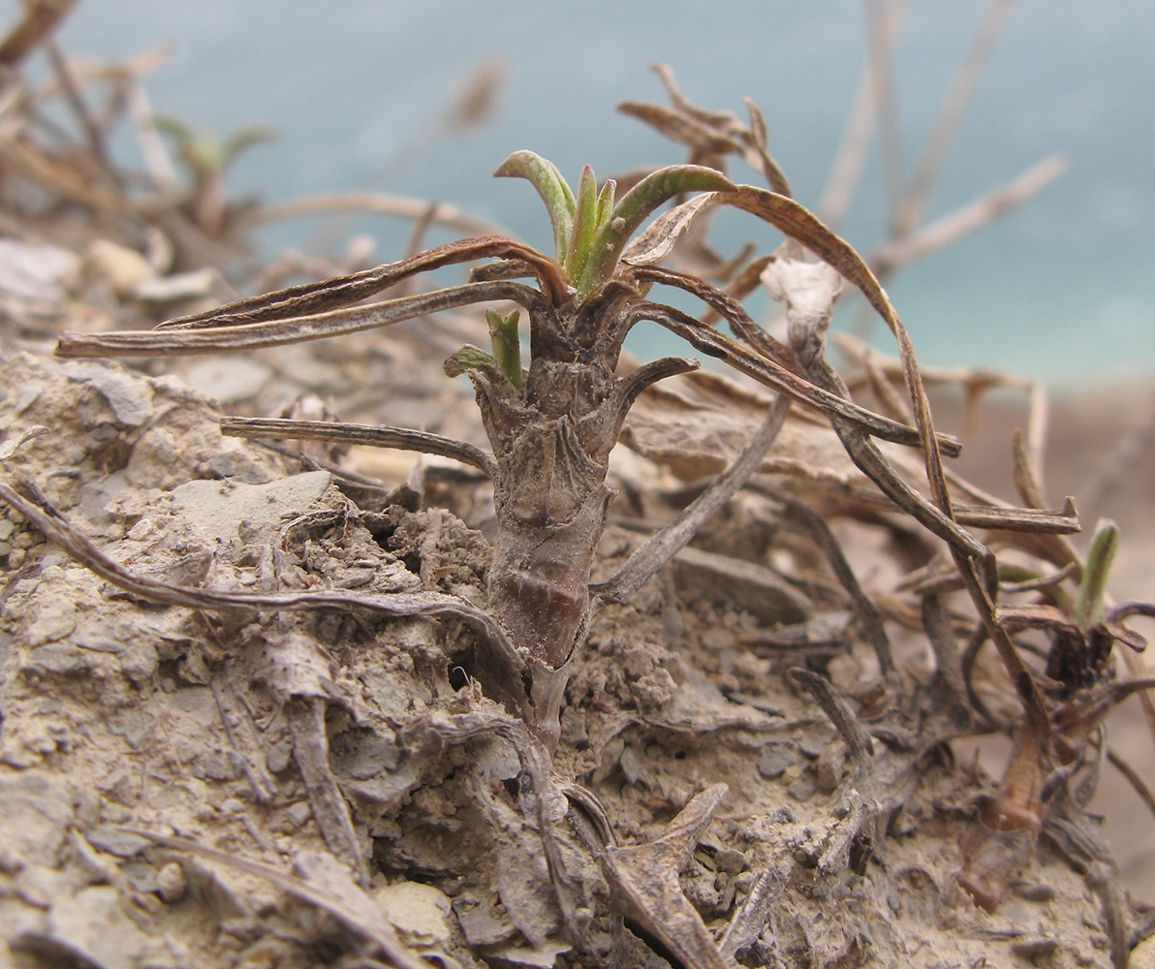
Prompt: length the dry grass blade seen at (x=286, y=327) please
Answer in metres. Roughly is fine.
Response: 0.05 metres

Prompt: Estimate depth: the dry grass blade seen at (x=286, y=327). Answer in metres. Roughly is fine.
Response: 0.11 metres

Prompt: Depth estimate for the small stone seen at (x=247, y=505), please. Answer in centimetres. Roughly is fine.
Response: 13 centimetres

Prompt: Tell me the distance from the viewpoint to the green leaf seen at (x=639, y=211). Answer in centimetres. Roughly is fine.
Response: 11 centimetres

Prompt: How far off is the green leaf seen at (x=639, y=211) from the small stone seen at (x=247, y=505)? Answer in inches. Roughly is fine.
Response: 2 inches

